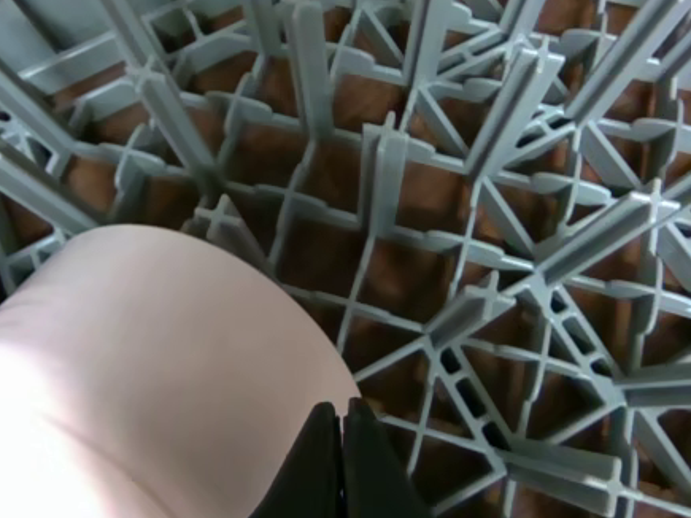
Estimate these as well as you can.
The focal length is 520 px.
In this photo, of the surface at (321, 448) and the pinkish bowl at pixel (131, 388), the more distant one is the pinkish bowl at pixel (131, 388).
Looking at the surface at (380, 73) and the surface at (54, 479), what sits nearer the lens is the surface at (54, 479).
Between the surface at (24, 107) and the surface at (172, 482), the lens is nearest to the surface at (172, 482).
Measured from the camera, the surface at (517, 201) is 22.1 cm away.
